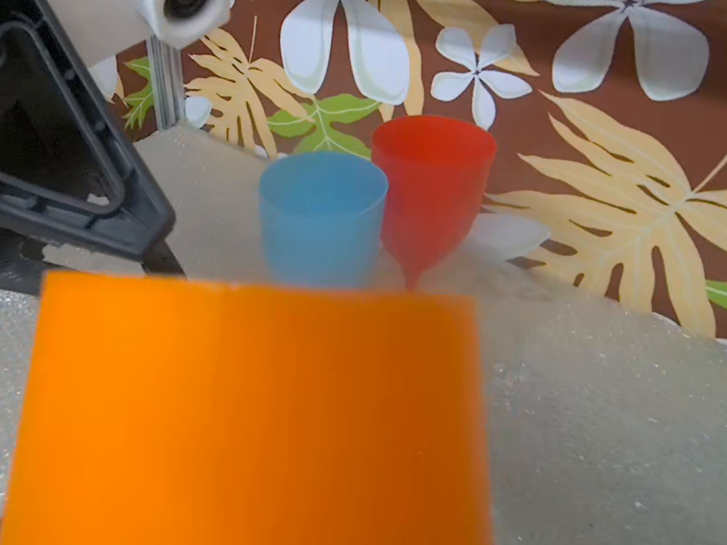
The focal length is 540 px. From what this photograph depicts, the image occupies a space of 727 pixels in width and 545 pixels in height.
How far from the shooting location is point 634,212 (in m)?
0.538

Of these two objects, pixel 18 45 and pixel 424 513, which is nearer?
pixel 424 513

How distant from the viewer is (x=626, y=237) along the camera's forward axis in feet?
1.811

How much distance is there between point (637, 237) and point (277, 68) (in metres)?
0.429

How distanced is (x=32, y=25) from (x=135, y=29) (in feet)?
0.212

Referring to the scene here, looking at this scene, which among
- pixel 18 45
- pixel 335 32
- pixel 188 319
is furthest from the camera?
pixel 335 32

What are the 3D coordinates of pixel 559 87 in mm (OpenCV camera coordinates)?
(161, -153, 521)

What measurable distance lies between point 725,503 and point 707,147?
9.37 inches

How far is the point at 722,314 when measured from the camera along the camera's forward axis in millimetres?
539

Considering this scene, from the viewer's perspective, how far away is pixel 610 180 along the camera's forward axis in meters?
0.536

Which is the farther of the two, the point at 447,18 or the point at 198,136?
the point at 198,136

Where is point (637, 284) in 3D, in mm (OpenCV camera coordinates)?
(232, 7, 566)

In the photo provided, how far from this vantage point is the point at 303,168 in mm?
377

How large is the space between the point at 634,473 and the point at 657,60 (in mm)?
285

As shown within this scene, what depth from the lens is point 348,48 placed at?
617 millimetres

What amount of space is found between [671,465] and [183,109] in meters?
0.734

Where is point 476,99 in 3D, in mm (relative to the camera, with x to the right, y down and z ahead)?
(102, -160, 567)

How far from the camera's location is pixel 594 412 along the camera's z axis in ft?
1.502

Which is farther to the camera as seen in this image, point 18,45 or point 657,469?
point 657,469

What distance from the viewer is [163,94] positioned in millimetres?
809

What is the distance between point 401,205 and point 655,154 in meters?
0.237

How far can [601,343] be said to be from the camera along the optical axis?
515 mm

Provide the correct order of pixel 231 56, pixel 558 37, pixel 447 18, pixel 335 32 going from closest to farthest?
pixel 558 37 → pixel 447 18 → pixel 335 32 → pixel 231 56
